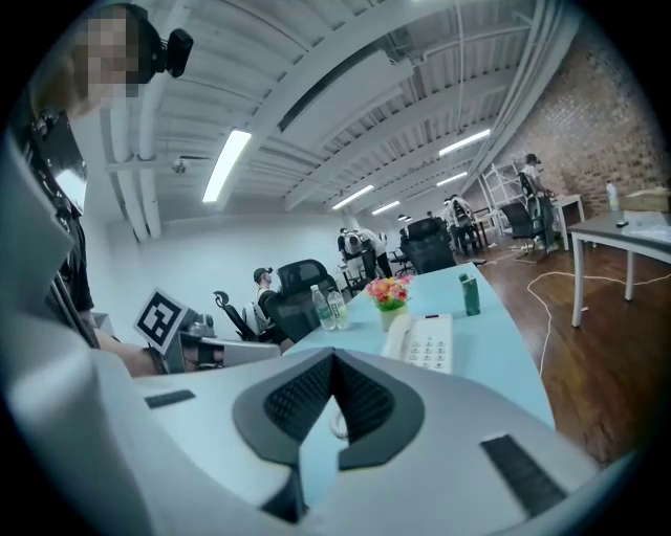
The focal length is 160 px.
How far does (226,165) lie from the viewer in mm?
2057

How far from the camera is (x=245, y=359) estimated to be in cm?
16.6

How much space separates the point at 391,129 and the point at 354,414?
13.830 feet

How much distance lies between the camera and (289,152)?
9.499ft

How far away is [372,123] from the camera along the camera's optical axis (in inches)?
106.62

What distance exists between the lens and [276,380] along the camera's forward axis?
63mm

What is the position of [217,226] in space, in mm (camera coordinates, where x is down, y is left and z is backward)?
(-1057, 2927, -3332)

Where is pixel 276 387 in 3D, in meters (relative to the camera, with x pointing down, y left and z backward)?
(0.052, 0.026, -0.058)

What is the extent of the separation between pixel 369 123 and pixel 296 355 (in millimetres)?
4225

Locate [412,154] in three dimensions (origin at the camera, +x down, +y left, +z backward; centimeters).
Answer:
(-361.9, -241.4, -406.1)

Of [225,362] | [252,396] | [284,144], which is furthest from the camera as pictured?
[284,144]

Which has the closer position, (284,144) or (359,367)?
(359,367)

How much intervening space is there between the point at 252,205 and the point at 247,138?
249.2cm

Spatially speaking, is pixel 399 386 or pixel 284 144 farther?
pixel 284 144

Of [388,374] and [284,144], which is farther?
[284,144]

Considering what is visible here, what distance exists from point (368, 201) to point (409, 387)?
672.1cm

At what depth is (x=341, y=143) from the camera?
3171 millimetres

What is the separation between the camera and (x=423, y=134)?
329.9cm

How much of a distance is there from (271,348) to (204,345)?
0.08 meters

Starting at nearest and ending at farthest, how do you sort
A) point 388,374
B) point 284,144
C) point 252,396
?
1. point 252,396
2. point 388,374
3. point 284,144

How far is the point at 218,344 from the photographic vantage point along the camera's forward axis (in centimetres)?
15.5

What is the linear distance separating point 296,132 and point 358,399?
140.41 inches

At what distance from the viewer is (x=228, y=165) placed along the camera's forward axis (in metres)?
2.06
